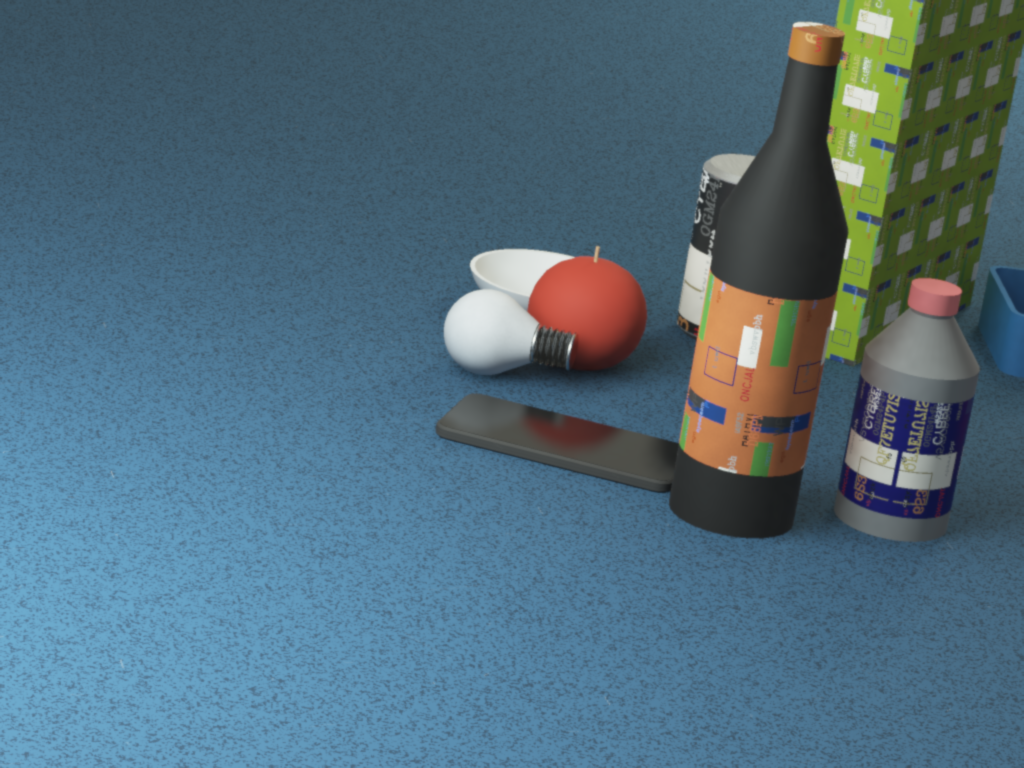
### What's the spatial distance between the bottle at <767, 314> and the phone at <561, 441>?
Approximately 0.19 m.

### Estimate depth: the bottle at <767, 314>.
Close to 1.92 m.

### From the camera, how far is the phone at <561, 441>?
I'd say 2.06 m.

### Say whether the bulb at <503, 336> is located less than 3.3 m from the camera that shot this.
yep

### Judging by depth only, is pixel <739, 169> nearer to the viewer than pixel <292, 697>?
nope

### At what distance from the camera does pixel <907, 129> appear?
2.25 m or so.

### How far from the camera would you say pixel <865, 480> is?
Close to 2.00 m.

### how far away is pixel <938, 252> from the camera in this shot
Roughly 2.38 m from the viewpoint.

